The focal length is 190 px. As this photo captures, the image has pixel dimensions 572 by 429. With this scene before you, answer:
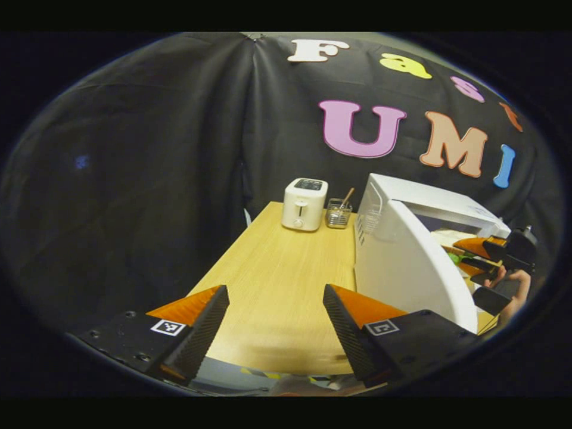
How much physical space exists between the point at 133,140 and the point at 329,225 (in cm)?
66.2

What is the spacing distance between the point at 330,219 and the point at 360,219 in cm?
12.1

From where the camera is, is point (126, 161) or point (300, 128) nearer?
point (126, 161)

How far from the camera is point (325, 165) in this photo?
28.20 inches

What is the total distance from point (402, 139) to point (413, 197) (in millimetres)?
376

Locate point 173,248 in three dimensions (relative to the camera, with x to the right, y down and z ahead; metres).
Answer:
(-0.355, 0.122, 0.516)

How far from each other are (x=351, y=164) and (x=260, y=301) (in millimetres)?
626

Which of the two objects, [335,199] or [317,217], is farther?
[335,199]

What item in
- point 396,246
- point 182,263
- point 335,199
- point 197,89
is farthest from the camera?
point 335,199

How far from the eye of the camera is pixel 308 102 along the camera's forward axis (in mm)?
606

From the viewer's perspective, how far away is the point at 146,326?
0.06m

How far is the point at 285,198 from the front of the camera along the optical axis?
1.892 ft

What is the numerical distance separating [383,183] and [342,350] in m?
0.45

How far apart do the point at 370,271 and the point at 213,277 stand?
337mm

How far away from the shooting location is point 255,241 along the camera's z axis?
54.2 centimetres

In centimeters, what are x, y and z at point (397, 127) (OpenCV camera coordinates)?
(41.5, -36.3, 54.6)

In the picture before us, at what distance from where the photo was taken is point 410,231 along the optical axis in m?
0.23

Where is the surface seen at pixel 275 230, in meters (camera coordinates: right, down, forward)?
(-0.034, 0.058, 0.612)

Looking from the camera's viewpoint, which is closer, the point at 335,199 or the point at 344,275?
the point at 344,275

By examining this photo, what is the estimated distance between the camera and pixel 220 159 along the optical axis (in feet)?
2.09

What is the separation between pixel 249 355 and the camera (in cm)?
22.0

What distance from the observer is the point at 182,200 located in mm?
513

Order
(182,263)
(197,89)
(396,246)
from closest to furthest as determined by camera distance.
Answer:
(396,246) → (197,89) → (182,263)
